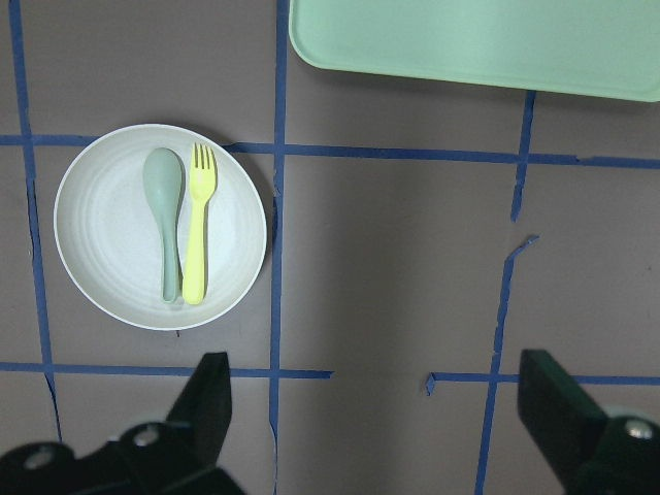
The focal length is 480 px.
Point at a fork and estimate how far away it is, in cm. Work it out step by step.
Location: (202, 162)
Opposite edges: (194, 304), (205, 145)
Size in the image = √((205 - 194)² + (304 - 145)²) = 159 px
Actual size ≈ 15.3 cm
Distance from the camera = focal length × actual size / size in the image = 480 × 15.3 / 159 = 46.2 cm
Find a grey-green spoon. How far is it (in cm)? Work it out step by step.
Location: (161, 172)
Opposite edges: (162, 149), (162, 299)
Size in the image = 299 - 149 = 150 px
Actual size ≈ 14.6 cm
Distance from the camera = focal length × actual size / size in the image = 480 × 14.6 / 150 = 46.7 cm
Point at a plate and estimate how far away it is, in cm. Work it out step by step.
Location: (106, 232)
Opposite edges: (55, 226), (265, 226)
Size in the image = 265 - 55 = 210 px
Actual size ≈ 19.5 cm
Distance from the camera = focal length × actual size / size in the image = 480 × 19.5 / 210 = 44.6 cm
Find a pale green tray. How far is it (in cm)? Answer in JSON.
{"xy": [581, 46], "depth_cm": 44.5}
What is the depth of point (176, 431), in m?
0.107
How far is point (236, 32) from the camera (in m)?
0.436
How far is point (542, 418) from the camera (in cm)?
12.7
